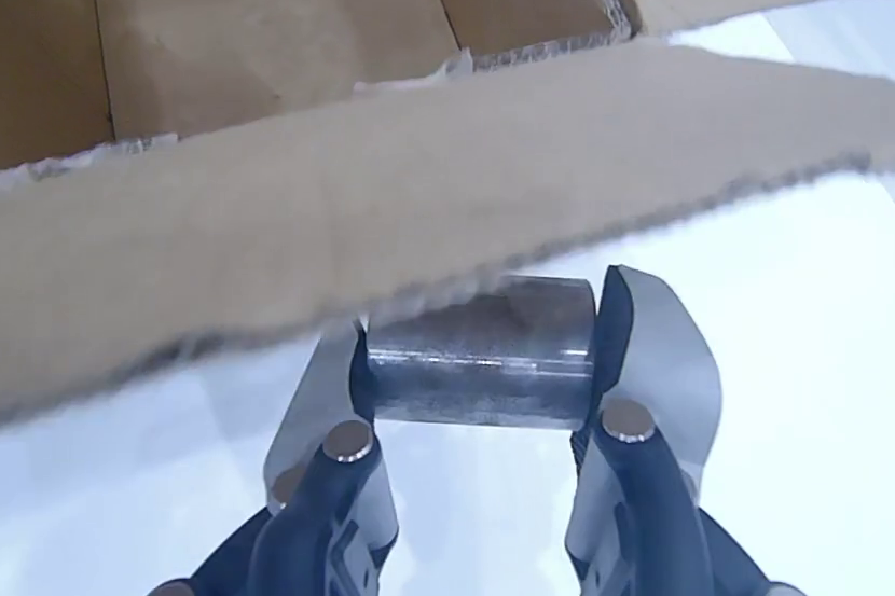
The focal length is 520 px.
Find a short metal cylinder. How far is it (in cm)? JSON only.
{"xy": [505, 356], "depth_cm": 11.0}
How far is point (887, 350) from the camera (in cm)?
31.0
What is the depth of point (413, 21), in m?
0.341
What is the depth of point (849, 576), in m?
0.271
